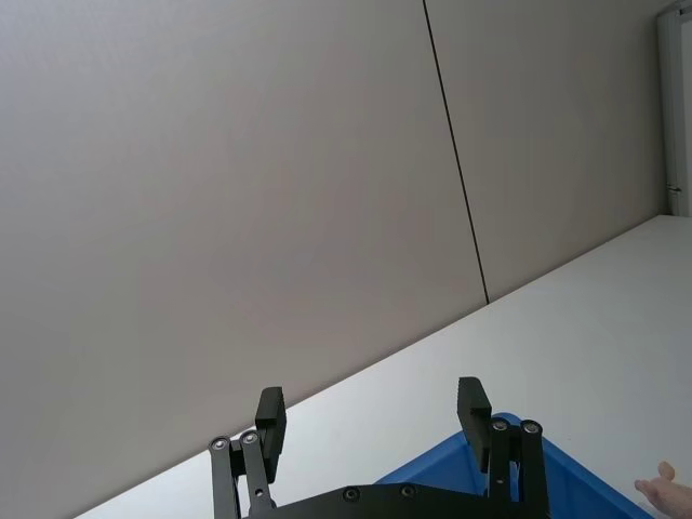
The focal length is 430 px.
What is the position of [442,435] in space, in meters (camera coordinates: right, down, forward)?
(0.103, 0.197, 0.459)

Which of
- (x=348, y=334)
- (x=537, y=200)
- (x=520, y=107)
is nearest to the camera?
(x=348, y=334)

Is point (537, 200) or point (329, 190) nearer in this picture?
point (329, 190)

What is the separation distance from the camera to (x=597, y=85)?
2.279ft

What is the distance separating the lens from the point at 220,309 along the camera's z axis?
20.21 inches

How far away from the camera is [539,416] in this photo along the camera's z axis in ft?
1.461

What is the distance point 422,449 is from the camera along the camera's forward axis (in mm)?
448

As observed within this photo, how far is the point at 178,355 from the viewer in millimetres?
502

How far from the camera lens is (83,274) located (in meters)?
0.450

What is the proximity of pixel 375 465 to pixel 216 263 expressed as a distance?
286 mm

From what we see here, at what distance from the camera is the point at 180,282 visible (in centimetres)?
49.0

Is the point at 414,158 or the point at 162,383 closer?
the point at 162,383

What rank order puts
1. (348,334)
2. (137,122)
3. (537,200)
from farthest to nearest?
(537,200) > (348,334) > (137,122)

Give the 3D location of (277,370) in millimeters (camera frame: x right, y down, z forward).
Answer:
(-92, 153, 556)

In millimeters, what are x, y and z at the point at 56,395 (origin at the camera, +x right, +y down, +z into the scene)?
(-315, 154, 456)

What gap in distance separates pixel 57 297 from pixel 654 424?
60.7cm

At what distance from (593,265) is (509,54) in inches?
14.52

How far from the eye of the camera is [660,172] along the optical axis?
2.602 feet

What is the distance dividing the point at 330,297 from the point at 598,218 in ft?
1.700

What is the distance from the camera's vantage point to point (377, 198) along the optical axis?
0.573m

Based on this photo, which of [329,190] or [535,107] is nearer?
[329,190]

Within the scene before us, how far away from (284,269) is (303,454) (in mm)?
218

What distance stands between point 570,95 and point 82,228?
0.712 meters
